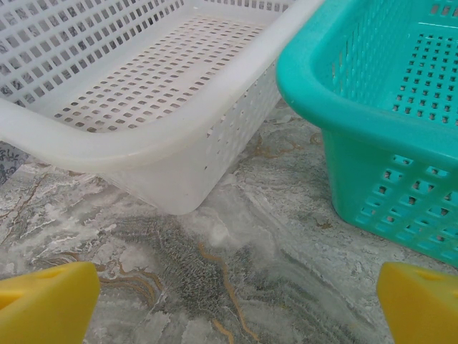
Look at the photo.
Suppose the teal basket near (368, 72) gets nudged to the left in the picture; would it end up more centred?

yes

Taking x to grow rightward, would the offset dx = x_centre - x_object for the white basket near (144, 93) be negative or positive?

positive

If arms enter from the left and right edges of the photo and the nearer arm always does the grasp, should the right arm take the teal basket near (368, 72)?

yes

